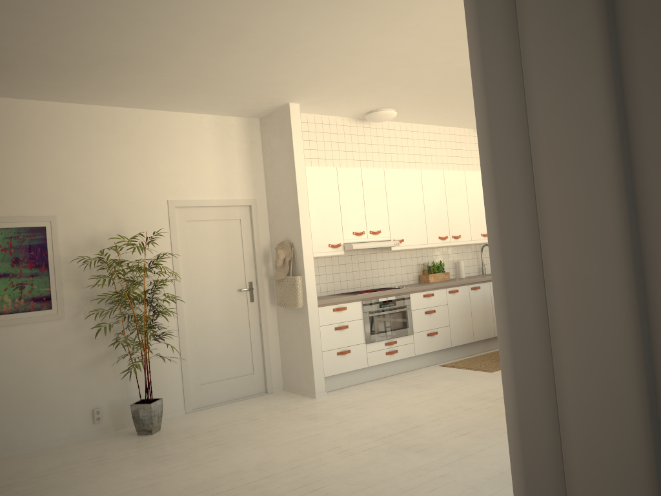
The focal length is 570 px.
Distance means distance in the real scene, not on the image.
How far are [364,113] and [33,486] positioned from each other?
181 inches

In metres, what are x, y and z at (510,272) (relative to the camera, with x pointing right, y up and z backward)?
(0.19, -0.03, -0.60)

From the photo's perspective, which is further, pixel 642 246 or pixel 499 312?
pixel 499 312

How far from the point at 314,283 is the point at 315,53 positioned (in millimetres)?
2235

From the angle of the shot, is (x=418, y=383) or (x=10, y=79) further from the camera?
(x=418, y=383)

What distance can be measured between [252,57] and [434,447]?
310 cm

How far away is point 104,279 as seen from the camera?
4.66 metres

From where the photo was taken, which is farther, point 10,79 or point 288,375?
point 288,375

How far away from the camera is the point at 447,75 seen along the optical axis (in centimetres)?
522

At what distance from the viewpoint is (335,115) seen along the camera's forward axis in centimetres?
628

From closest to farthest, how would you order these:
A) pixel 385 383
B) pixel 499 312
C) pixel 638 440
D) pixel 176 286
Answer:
pixel 638 440 < pixel 499 312 < pixel 176 286 < pixel 385 383

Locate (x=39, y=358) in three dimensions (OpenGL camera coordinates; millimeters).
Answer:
(-2400, -943, -4725)

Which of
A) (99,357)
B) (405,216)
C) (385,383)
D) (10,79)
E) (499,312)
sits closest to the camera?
(499,312)

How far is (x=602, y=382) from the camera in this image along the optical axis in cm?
47

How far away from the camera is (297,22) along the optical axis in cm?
378

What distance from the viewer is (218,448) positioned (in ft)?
14.0

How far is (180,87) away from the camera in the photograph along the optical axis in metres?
4.88

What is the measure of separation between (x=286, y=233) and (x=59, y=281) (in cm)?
213

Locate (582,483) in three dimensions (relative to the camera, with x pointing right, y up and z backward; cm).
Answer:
(22, -21, -51)

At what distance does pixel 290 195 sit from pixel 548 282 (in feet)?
17.2

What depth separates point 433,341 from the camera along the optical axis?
6596 mm

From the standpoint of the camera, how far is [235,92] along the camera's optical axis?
5.16 m

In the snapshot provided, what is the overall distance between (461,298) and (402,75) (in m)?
2.98
